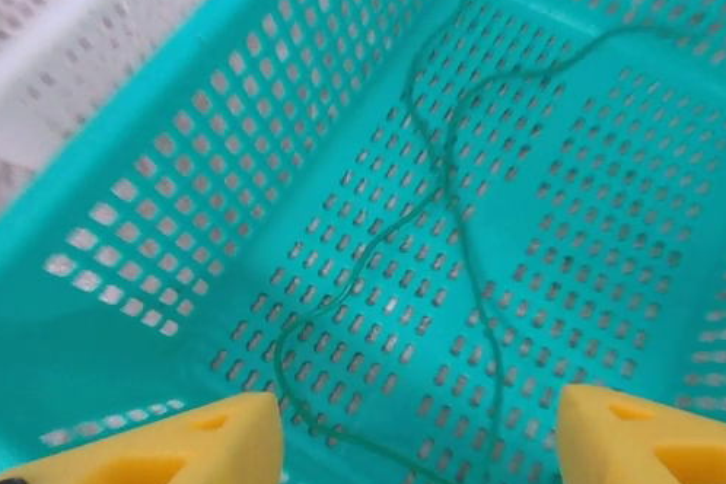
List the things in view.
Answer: There is a teal basket, a thin green cord, a pair of yellow gripper fingers and part of a white item with holes.
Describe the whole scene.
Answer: The camera looks down into a plastic container with many small holes in its base and sides, and a thin green cord lies loosely across the bottom. Two yellow gripper fingers reach in from the lower corners. Part of something white with holes shows at the upper left.
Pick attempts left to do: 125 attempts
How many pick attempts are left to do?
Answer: 125 attempts
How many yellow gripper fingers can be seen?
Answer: Two yellow gripper fingers can be seen.
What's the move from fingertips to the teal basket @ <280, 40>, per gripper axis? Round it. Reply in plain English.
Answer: Your fingertips get to the teal basket @ <280, 40> if you move the hand 6 centimetres to the left, 3 centimetres up and 17 centimetres forward.
